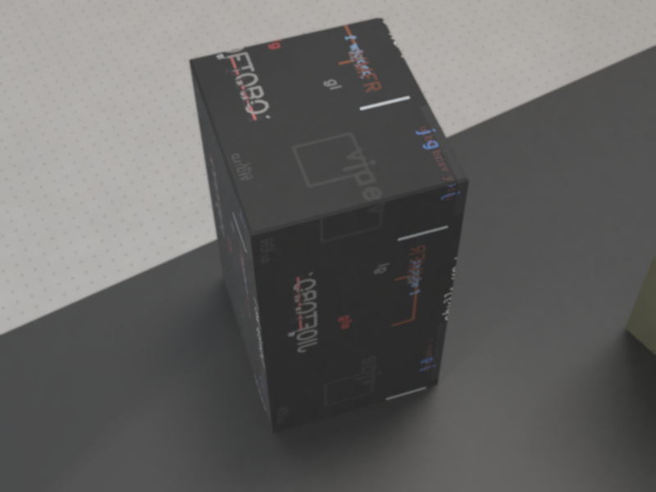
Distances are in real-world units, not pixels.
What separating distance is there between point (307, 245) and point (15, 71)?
165.3 cm

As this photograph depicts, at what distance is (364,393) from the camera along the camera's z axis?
1.276 feet

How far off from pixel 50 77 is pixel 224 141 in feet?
5.247

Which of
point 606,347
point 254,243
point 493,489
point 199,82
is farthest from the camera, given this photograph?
point 606,347

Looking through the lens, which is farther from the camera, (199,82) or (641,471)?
(641,471)

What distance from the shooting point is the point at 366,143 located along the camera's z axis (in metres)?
0.313

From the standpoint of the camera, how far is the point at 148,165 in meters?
1.696

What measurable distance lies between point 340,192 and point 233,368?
132mm

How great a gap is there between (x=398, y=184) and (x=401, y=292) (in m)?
0.051

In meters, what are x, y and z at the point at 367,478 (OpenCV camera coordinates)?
(0.015, 0.086, 0.380)

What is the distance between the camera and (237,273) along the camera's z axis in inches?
14.31

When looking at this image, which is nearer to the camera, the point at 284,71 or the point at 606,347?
the point at 284,71

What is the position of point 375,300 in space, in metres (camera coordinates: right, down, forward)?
(0.016, 0.018, 0.340)

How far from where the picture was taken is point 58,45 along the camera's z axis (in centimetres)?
187.2

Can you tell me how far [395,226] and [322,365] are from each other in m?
0.074

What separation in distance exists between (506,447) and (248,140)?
0.159 meters

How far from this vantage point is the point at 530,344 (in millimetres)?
414

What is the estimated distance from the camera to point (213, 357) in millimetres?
412

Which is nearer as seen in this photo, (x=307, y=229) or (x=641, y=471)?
(x=307, y=229)

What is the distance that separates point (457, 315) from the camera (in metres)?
0.423

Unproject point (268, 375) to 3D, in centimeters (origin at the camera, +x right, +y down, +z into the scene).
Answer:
(-2.1, 4.5, 35.7)

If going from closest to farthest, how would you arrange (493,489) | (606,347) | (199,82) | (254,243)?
(254,243) → (199,82) → (493,489) → (606,347)

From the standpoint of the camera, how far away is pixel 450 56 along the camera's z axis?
1846 millimetres
